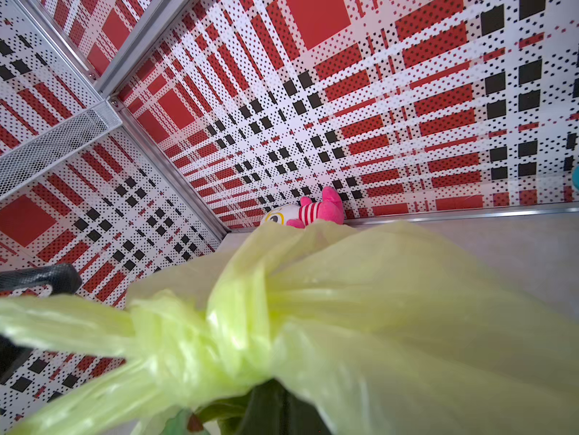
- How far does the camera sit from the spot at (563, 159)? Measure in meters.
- The spot at (563, 159) lies at roughly 0.342 m from the camera.
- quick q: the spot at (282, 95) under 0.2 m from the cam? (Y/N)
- N
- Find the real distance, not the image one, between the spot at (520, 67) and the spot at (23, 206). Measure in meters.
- The distance of the spot at (520, 67) from the spot at (23, 206) is about 0.831 m.
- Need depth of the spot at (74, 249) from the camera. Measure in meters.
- The distance from the camera to the spot at (74, 249) is 0.521 m.
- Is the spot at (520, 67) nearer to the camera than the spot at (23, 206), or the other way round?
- Comparing the spot at (23, 206) with the spot at (520, 67), the nearer to the camera is the spot at (520, 67).
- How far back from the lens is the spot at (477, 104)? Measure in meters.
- From where the picture was taken, the spot at (477, 104) is about 0.334 m away.
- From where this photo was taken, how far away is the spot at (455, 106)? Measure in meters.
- The camera is separated from the spot at (455, 106) by 0.346 m.
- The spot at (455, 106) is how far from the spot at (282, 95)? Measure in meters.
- The direct distance between the spot at (282, 95) and the spot at (455, 106) works out to 0.261 m.
